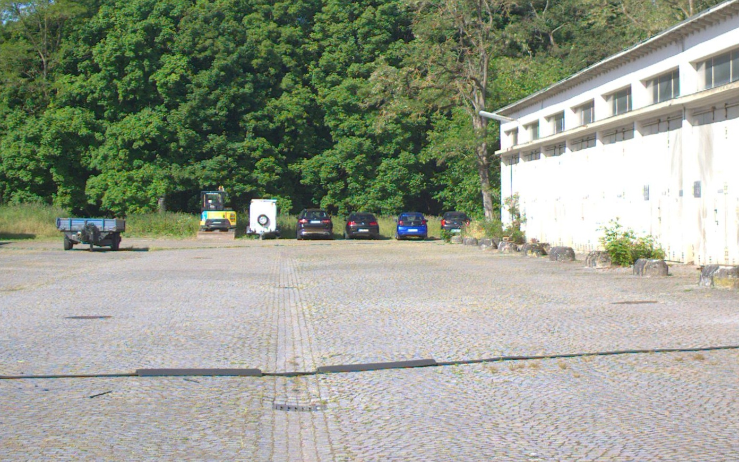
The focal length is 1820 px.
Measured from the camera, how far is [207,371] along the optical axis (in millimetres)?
17363

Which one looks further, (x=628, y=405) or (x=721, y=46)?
(x=721, y=46)

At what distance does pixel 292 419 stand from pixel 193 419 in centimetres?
78

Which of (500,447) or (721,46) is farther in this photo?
(721,46)

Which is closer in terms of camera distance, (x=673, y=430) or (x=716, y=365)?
(x=673, y=430)

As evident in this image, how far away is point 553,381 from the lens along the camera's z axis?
1602cm

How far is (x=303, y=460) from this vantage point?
11681 millimetres

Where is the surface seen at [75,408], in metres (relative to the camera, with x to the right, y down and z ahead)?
(-2.32, 1.39, 14.35)

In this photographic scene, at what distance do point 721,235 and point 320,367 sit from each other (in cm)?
2539

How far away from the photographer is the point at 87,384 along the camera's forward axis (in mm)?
16284

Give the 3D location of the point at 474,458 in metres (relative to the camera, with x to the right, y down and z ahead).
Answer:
(0.66, 1.42, 11.42)

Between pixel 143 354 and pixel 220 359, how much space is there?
1.07 metres

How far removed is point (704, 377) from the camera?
1575cm

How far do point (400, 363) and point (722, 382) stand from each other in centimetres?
389

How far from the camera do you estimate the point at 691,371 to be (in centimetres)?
1633

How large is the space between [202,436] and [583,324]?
34.7 feet

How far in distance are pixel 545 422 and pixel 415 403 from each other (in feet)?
6.78

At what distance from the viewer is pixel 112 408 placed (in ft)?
47.4

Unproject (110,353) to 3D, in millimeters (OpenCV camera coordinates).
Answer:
(-2763, 1303, 19402)

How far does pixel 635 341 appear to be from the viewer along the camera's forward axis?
64.8 ft

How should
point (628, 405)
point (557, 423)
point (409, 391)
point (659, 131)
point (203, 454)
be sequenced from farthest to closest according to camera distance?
1. point (659, 131)
2. point (409, 391)
3. point (628, 405)
4. point (557, 423)
5. point (203, 454)

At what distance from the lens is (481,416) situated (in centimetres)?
1364

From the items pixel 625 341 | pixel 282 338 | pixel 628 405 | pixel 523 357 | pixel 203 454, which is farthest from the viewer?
pixel 282 338
